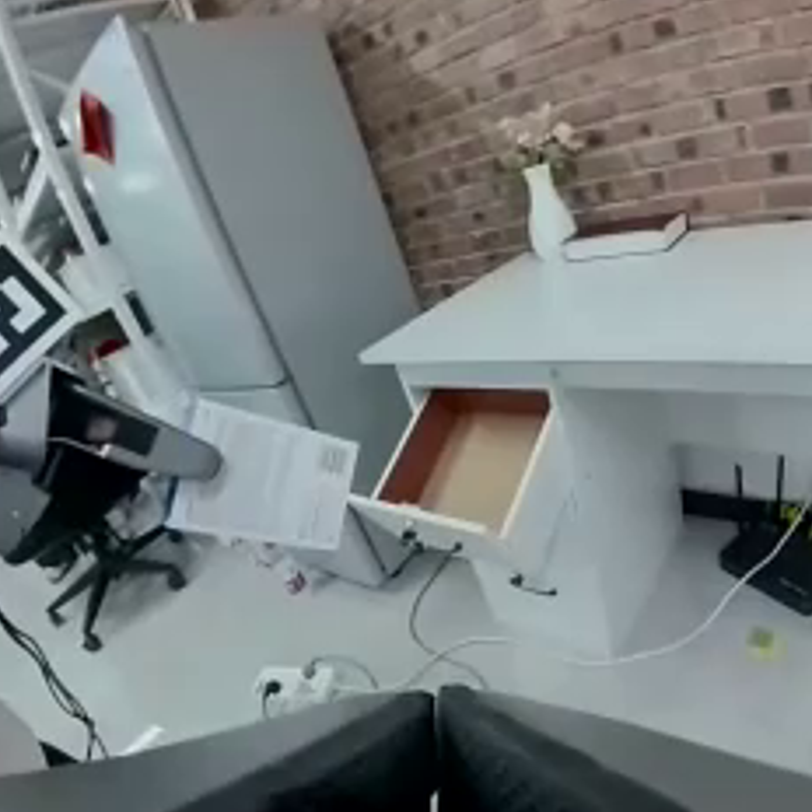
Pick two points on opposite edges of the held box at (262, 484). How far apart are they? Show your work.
True size ≈ 8.6 cm
Endpoints: (252, 543), (274, 418)
Size in the image = √((274 - 252)² + (543 - 418)²) = 127 px
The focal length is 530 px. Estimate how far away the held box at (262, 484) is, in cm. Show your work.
Distance = focal length · true size / size in the image = 530 · 8.6 / 127 = 35.9 cm
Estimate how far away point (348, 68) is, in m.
1.282
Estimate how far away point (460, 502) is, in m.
0.954
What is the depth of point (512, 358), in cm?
74.5
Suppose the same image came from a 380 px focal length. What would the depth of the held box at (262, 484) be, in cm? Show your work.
Distance = focal length · true size / size in the image = 380 · 8.6 / 127 = 25.7 cm
